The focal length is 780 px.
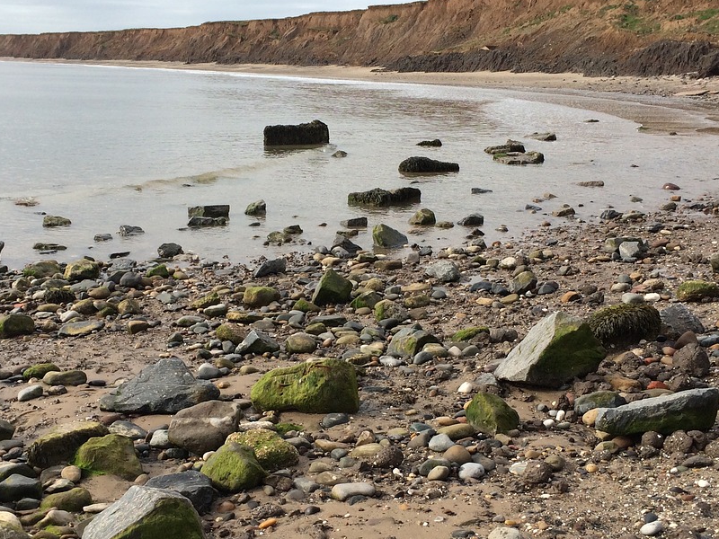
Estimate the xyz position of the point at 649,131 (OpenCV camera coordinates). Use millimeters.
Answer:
(9124, -4314, 25390)

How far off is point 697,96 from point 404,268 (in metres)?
34.8

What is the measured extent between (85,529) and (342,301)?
493cm

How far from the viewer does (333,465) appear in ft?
15.0

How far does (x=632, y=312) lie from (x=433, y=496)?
2757 mm

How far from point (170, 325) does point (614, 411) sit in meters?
4.60

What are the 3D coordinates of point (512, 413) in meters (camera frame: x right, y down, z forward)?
(0.98, 0.93, 4.97)

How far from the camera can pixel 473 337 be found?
6638 mm

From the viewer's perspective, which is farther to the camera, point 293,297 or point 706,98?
point 706,98

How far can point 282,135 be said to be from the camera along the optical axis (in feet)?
81.7

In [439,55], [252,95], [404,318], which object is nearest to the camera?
[404,318]

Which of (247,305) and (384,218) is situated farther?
(384,218)

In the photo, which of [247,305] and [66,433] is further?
[247,305]

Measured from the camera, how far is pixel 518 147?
68.6ft

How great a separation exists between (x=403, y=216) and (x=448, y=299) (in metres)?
5.73

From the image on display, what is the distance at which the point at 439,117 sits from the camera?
3289 cm

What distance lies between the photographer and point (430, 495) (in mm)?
4168

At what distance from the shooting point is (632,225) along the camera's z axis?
1160 centimetres

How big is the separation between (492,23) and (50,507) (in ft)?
247

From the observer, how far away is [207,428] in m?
4.91

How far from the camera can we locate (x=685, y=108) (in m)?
34.8

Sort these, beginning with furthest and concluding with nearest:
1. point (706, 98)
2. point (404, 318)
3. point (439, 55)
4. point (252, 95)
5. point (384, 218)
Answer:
1. point (439, 55)
2. point (252, 95)
3. point (706, 98)
4. point (384, 218)
5. point (404, 318)

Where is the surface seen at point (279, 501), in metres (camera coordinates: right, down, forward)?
(-0.44, 1.28, 4.17)
